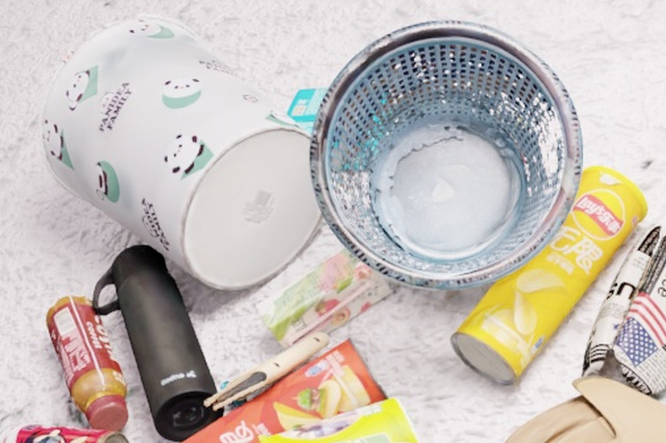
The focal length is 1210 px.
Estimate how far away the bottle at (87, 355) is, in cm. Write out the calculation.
Edge pixels: (63, 296), (114, 431)
Physical size parallel to the image plane ≈ 14.8 cm
Size in pixels = √((114 - 63)² + (431 - 296)²) = 144 px
Distance = focal length · physical size / size in pixels = 1210 · 14.8 / 144 = 124.4 cm
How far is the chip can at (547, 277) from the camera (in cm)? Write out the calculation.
Edge pixels: (624, 175), (474, 370)
Physical size parallel to the image plane ≈ 22.0 cm
Size in pixels = √((624 - 474)² + (370 - 175)²) = 246 px
Distance = focal length · physical size / size in pixels = 1210 · 22.0 / 246 = 108.2 cm
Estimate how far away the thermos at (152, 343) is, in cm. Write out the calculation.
Edge pixels: (115, 257), (201, 429)
Physical size parallel to the image plane ≈ 19.4 cm
Size in pixels = √((201 - 115)² + (429 - 257)²) = 192 px
Distance = focal length · physical size / size in pixels = 1210 · 19.4 / 192 = 122.3 cm
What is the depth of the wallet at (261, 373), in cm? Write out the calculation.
Edge pixels: (210, 408), (328, 336)
Physical size parallel to the image plane ≈ 12.8 cm
Size in pixels = √((328 - 210)² + (408 - 336)²) = 138 px
Distance = focal length · physical size / size in pixels = 1210 · 12.8 / 138 = 112.2 cm
